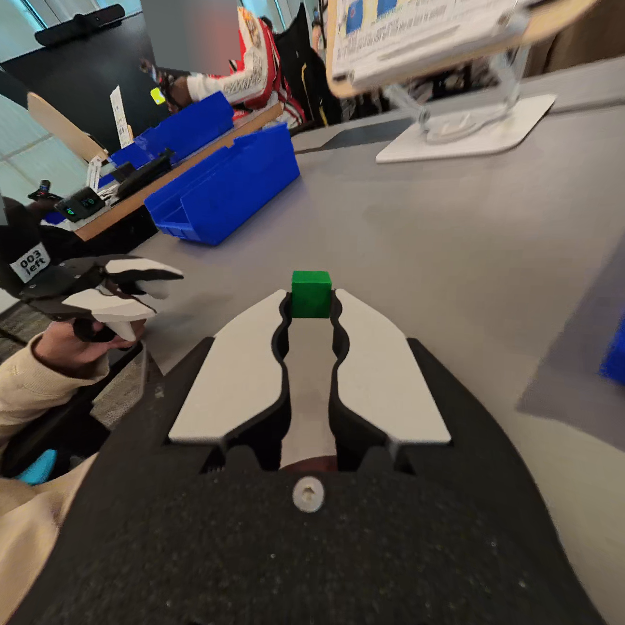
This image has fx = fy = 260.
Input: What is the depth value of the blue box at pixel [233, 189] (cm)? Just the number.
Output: 49.1
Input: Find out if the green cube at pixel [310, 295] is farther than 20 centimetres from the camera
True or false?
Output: false
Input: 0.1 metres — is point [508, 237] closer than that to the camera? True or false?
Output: false
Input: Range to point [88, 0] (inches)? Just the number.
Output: 127.3
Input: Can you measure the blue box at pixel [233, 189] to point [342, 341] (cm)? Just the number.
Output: 49.0
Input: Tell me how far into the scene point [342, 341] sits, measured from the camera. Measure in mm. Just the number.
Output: 95
